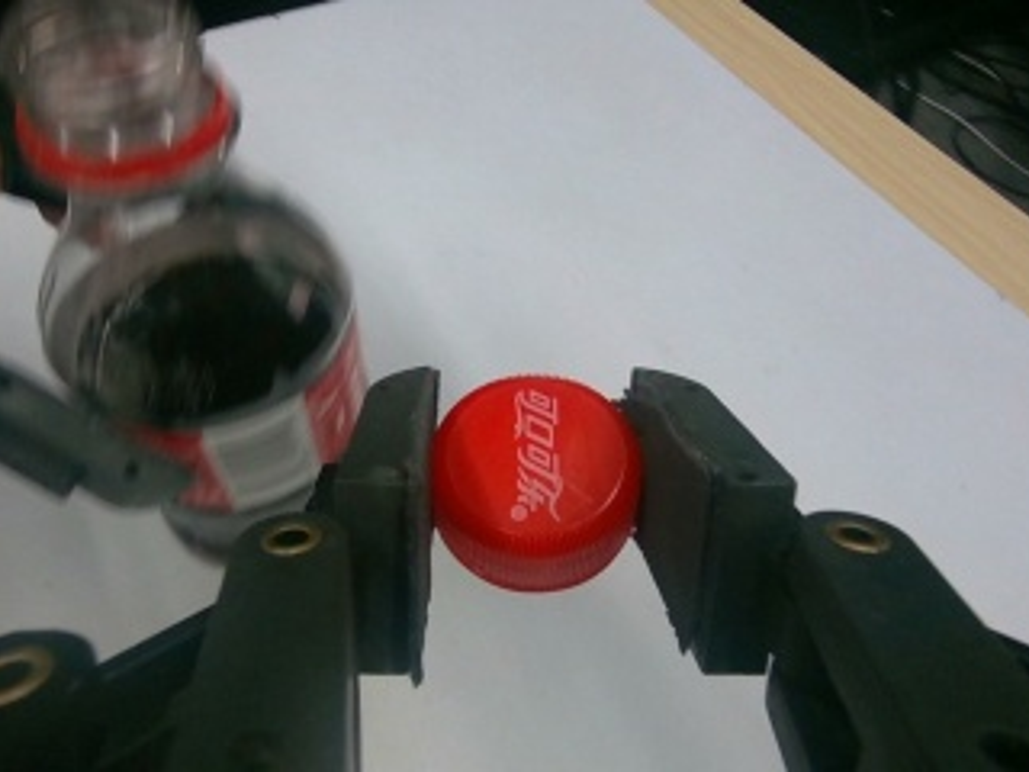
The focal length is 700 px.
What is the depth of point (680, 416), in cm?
9.0
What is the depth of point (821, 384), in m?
0.321
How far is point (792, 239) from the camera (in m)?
0.371
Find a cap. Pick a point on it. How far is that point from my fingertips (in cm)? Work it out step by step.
Where the fingertips would meet: pixel (526, 439), depth ~ 11.2 cm
Cap: pixel (535, 480), depth ~ 9.2 cm
Ahead = object depth - fingertip depth = 9.2 - 11.2 = -2.0 cm
Right of the fingertips ~ 0.0 cm
Down from the fingertips ~ 0.4 cm
Total distance = sqrt(ahead**2 + right**2 + down**2) = sqrt((-2.0)**2 + 0.0**2 + 0.4**2) = 2.0 cm
